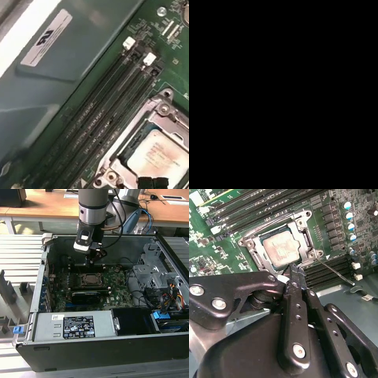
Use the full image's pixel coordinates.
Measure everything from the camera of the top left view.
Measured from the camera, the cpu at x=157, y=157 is 21.8 cm away.
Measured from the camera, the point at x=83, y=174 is 23.7 cm away.
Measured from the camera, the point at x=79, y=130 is 23.2 cm away.
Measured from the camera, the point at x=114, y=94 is 23.1 cm away.
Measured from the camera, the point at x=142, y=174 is 22.1 cm away.
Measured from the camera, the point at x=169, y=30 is 22.4 cm away.
